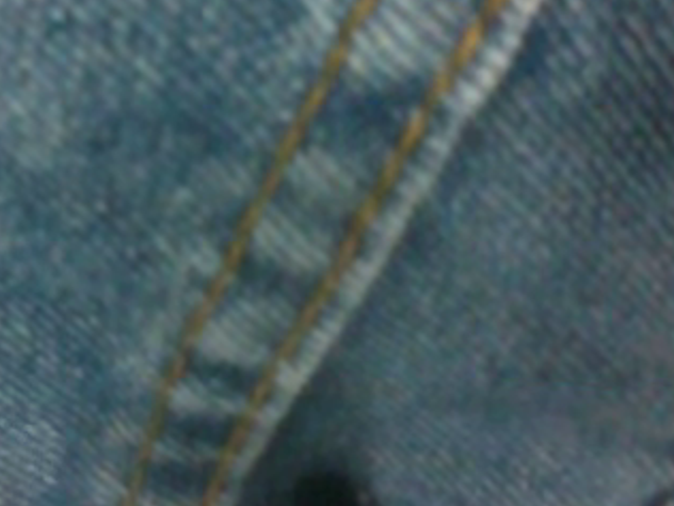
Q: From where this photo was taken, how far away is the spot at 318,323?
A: The camera is 11.2 cm from the spot at 318,323.
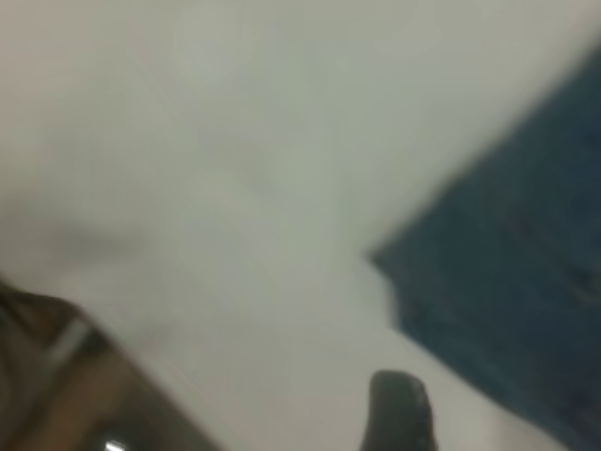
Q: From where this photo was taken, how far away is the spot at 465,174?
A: The camera is 52.1 cm from the spot at 465,174.
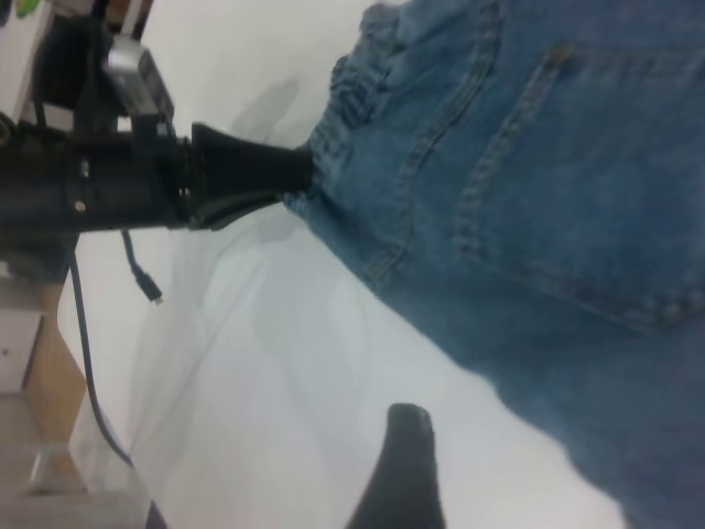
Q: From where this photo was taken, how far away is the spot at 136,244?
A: The camera is 61.8 cm from the spot at 136,244.
